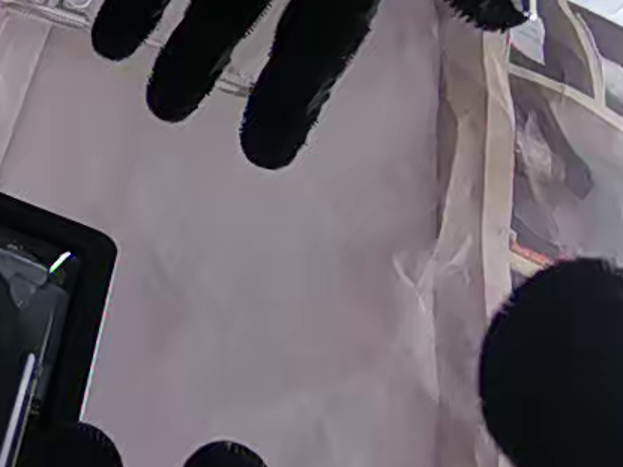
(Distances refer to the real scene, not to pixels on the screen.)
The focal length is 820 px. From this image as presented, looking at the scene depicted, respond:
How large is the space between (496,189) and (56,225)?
26.50 inches

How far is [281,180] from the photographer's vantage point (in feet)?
2.742

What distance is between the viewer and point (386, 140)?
36.40 inches

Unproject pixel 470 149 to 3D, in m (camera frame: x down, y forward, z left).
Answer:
(-0.093, 0.969, -0.161)

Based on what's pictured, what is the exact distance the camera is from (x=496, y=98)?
1026 millimetres

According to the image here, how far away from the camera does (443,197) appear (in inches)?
36.20

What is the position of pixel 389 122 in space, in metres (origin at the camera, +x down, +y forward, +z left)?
(-0.120, 0.936, -0.077)

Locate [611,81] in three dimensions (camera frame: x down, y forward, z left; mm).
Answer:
(-188, 1128, -345)

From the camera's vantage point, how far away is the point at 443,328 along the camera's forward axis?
84.7cm

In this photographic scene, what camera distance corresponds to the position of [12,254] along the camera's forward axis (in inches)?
13.33

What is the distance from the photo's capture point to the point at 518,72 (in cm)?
106.2

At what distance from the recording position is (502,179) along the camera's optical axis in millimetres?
967

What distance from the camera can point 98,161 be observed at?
74.5cm
